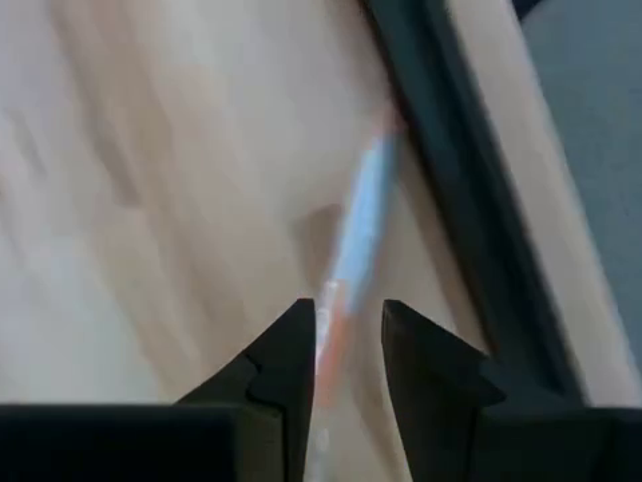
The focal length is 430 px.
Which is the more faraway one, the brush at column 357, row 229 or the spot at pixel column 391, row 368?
The brush at column 357, row 229 is the farther one.
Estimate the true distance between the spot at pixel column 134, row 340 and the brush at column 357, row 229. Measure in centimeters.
Close to 9.2 cm.
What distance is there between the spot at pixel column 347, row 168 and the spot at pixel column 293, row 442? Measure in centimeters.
The distance is about 10.1 cm.
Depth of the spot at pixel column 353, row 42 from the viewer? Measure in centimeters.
Somewhere near 14.8 cm.
